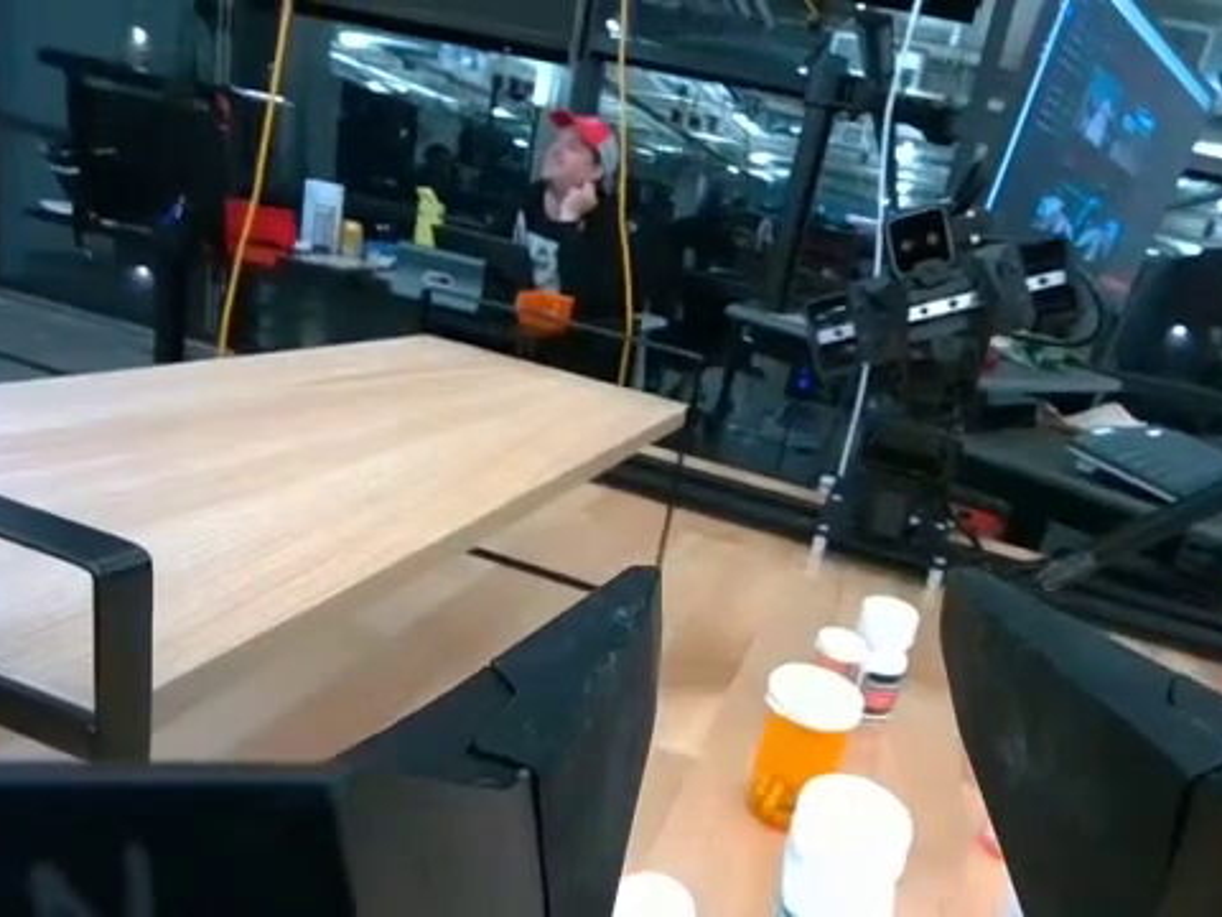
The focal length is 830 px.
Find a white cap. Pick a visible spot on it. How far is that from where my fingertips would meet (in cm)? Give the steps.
Where the fingertips would meet: pixel (806, 611), depth ~ 11.0 cm
White cap: pixel (815, 699), depth ~ 38.6 cm
Ahead = object depth - fingertip depth = 38.6 - 11.0 = 27.6 cm
Right of the fingertips ~ 3.0 cm
Down from the fingertips ~ 9.0 cm
Distance = sqrt(ahead**2 + right**2 + down**2) = sqrt(27.6**2 + 3.0**2 + 9.0**2) = 29.2 cm
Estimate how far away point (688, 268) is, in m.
3.164
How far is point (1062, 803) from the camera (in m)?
0.073
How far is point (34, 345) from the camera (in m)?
2.870
